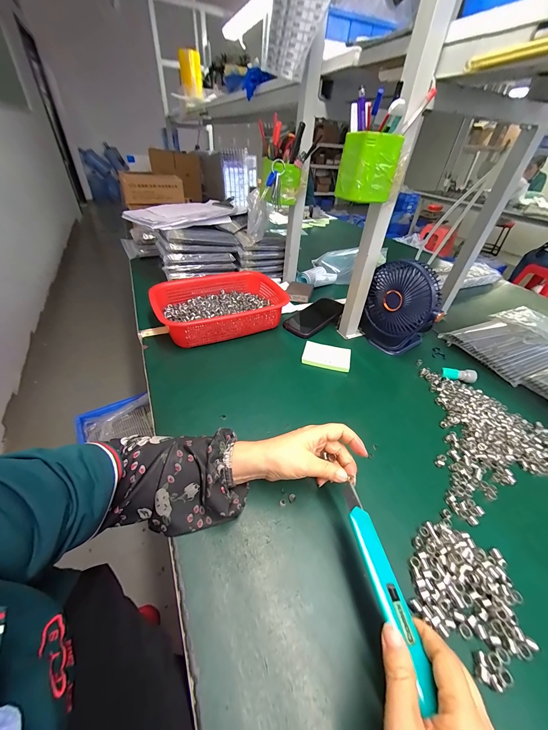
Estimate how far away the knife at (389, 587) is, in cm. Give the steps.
Opposite edges: (345, 485), (436, 713)
Physical size across the line of sight ≈ 21.7 cm
Size in the image = √((436 − 345)² + (713 − 485)²) = 245 px
Focal length ≈ 260 px
Distance = focal length × physical size / size in the image = 260 × 21.7 / 245 = 23.0 cm
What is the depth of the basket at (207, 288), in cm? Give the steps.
Opposite edges: (154, 315), (289, 296)
Physical size across the line of sight ≈ 32.0 cm
Size in the image = √((289 − 154)² + (315 − 296)²) = 136 px
Distance = focal length × physical size / size in the image = 260 × 32.0 / 136 = 61.2 cm
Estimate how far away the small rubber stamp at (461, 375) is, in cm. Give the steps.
Opposite edges: (441, 374), (477, 377)
Physical size across the line of sight ≈ 7.1 cm
Size in the image = √((477 − 441)² + (377 − 374)²) = 36 px
Distance = focal length × physical size / size in the image = 260 × 7.1 / 36 = 51.3 cm
